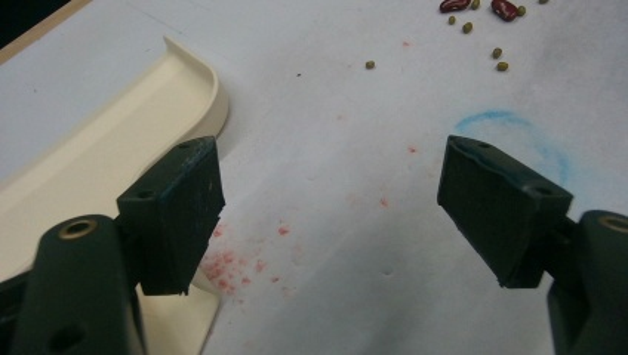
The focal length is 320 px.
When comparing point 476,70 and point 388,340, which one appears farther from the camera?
point 476,70

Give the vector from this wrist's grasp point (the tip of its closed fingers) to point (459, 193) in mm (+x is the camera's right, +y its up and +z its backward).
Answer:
(40, -9, 9)

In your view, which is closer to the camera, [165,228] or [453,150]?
[165,228]

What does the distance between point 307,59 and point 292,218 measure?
0.337 feet

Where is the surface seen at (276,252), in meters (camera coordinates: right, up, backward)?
(-0.016, -0.032, -0.140)

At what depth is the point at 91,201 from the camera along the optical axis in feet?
0.589

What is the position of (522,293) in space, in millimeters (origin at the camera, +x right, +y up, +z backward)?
(72, -40, -110)

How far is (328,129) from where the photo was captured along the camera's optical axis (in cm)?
16.5

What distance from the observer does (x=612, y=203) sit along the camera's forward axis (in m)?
0.117

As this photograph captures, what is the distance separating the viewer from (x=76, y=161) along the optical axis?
0.199 m

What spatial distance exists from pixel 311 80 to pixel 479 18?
0.324 feet

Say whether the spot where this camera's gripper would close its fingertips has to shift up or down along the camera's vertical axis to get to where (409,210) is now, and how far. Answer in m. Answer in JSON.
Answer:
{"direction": "down", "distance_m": 0.018}

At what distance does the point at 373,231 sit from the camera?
0.438 ft

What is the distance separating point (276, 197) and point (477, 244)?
0.294 ft

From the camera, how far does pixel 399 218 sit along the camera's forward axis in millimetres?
134

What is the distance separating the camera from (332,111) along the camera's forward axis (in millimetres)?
170

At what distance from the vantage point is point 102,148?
0.654ft

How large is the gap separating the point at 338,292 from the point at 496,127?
3.92 inches

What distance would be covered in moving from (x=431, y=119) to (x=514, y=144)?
0.037 metres

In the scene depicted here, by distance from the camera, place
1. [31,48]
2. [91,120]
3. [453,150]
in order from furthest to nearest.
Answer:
[31,48] → [91,120] → [453,150]

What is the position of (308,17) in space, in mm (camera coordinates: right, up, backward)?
(-4, 109, -216)

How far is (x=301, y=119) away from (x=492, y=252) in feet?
0.378

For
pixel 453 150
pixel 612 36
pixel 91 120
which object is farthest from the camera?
pixel 91 120

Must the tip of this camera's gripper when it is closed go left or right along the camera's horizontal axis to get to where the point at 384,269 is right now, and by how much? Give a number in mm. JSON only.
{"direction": "right", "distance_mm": 23}

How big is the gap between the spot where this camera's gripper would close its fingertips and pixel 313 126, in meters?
0.065

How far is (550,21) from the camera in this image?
16.4 cm

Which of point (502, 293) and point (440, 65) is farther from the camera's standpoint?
point (440, 65)
